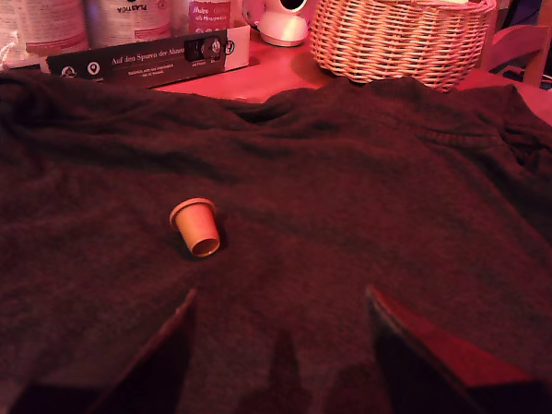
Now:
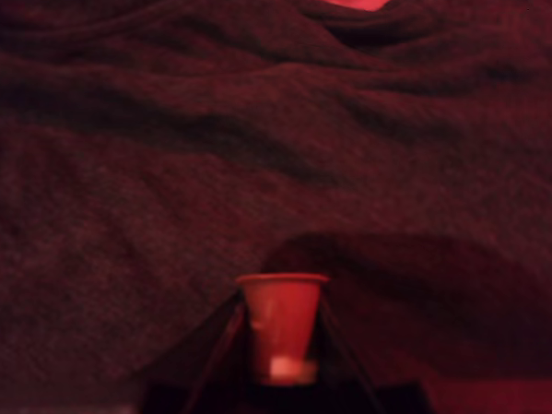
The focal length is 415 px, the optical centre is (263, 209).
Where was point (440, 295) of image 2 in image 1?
[282, 219]
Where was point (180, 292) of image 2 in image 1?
[157, 223]
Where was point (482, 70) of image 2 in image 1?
[312, 125]
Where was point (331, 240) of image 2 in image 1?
[232, 203]
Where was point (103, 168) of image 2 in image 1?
[118, 180]
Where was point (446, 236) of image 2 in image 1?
[288, 198]
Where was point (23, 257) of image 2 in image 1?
[84, 213]
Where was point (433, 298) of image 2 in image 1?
[278, 221]
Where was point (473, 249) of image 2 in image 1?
[301, 202]
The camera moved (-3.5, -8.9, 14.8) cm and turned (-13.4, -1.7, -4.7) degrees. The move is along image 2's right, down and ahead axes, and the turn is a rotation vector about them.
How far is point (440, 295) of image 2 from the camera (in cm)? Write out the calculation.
In image 1: (282, 219)
Lens distortion: small
Without the rotation = (282, 219) rotated by (13.4, 1.7, 4.7) degrees = (298, 123)
Shift in y = 123 - 295 = -172 px
Pixels from centre = 123 - 209 = -86 px
Depth = (focal length * move down - pixels from centre * move ahead) / shift = (415 * (-8.9) - (-86) * 14.8) / (-172) = (-3693.5 - (-1272.8)) / (-172) = -2420.7 / (-172) = 14.1 cm
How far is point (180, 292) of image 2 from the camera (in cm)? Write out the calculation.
In image 1: (157, 223)
Lens distortion: small
Without the rotation = (157, 223) rotated by (13.4, 1.7, 4.7) degrees = (171, 117)
Shift in y = 117 - 292 = -175 px
Pixels from centre = 117 - 209 = -92 px
Depth = (focal length * move down - pixels from centre * move ahead) / shift = (415 * (-8.9) - (-92) * 14.8) / (-175) = (-3693.5 - (-1361.6)) / (-175) = -2331.9 / (-175) = 13.3 cm
